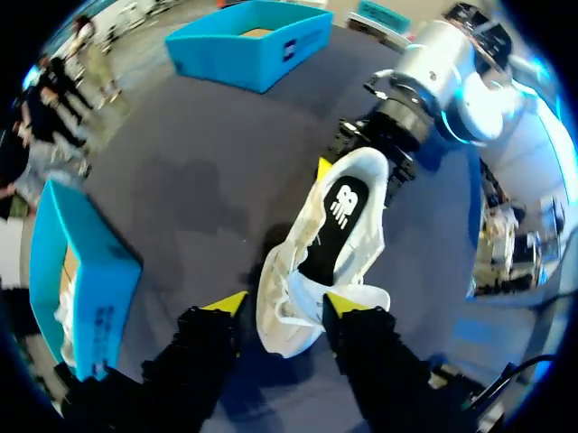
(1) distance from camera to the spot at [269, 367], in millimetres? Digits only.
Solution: 239
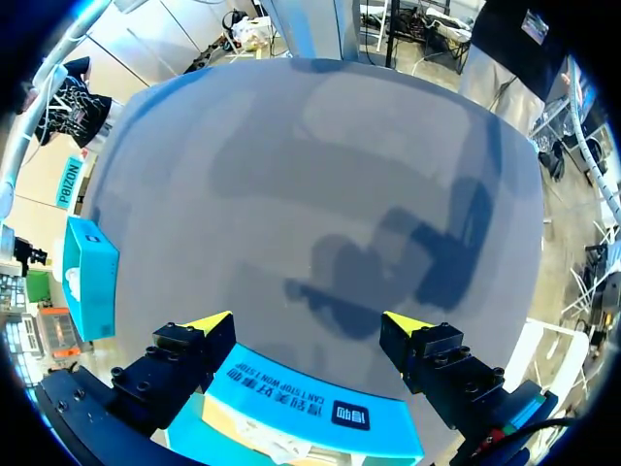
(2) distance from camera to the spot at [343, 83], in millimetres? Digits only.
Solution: 338
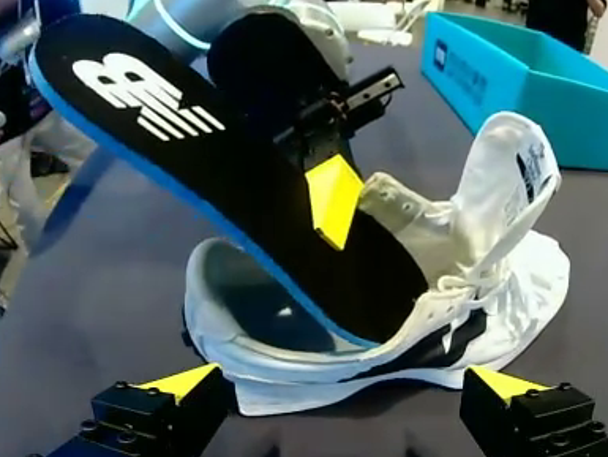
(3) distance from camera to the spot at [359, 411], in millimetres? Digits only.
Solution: 202
